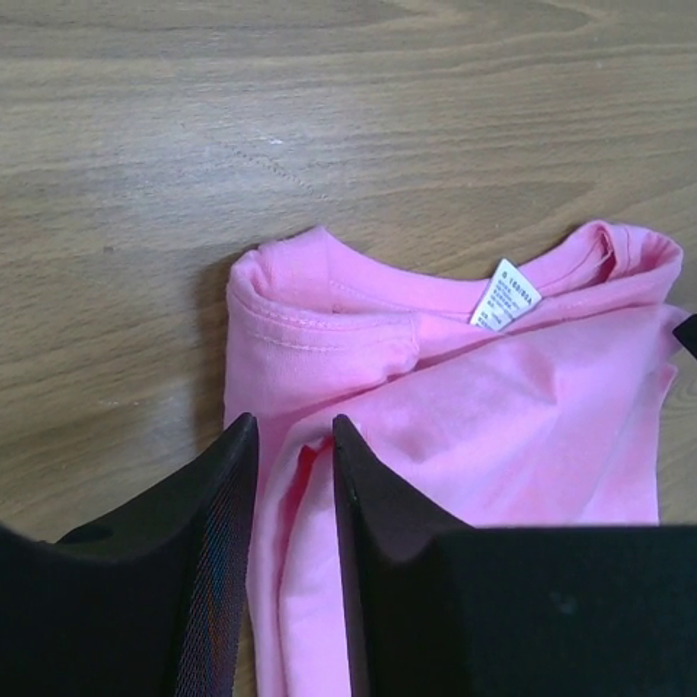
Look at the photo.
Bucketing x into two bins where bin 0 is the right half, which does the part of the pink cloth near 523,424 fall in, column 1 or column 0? column 0
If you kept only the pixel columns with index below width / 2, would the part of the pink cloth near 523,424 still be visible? no
